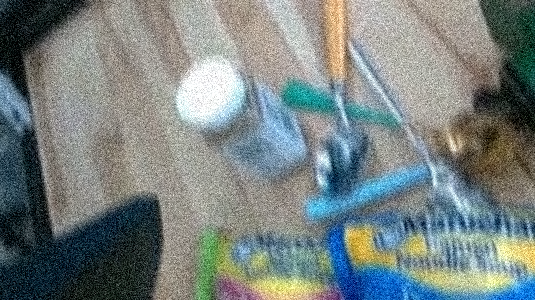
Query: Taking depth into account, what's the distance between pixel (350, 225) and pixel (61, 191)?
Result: 12.7 inches
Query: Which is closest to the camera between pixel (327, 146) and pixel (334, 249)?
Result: Pixel (334, 249)
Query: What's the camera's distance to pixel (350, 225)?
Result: 13.8 inches
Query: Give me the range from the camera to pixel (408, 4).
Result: 17.6 inches
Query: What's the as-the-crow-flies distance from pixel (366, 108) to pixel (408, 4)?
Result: 3.6 inches
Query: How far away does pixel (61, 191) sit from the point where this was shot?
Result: 22.3 inches
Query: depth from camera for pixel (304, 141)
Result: 17.5 inches
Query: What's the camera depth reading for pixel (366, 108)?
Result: 16.9 inches
